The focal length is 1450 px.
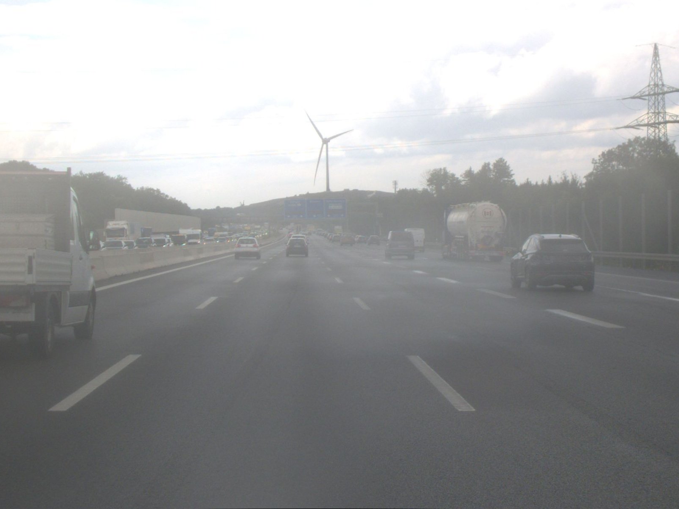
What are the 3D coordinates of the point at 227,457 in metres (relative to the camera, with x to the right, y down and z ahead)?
(-0.76, 1.36, 9.78)

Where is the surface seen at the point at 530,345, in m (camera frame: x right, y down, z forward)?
(2.61, 1.23, 19.91)

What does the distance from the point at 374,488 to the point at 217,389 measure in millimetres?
5807

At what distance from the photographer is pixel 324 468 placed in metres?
9.31

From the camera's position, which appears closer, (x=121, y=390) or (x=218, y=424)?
(x=218, y=424)

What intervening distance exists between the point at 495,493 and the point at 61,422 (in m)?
4.34

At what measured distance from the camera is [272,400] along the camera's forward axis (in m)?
13.1

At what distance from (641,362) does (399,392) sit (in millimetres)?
4395

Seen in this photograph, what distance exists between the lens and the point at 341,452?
10045 millimetres

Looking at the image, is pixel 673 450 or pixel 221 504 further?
pixel 673 450

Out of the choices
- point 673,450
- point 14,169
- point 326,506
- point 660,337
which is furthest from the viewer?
point 660,337

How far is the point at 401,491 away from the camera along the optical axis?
28.3 feet

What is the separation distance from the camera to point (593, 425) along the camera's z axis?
460 inches

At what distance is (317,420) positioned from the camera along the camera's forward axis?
11894 millimetres

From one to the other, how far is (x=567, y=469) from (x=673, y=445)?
1721mm

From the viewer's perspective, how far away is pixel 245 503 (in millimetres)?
8055

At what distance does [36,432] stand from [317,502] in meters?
3.71

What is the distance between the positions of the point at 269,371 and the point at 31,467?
6.83 m

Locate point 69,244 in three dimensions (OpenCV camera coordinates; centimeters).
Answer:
(-344, -13, 1845)

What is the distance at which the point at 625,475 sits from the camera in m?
9.14

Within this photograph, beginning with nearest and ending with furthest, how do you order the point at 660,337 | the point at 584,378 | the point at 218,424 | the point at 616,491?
the point at 616,491
the point at 218,424
the point at 584,378
the point at 660,337

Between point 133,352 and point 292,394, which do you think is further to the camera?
point 133,352

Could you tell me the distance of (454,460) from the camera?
964cm
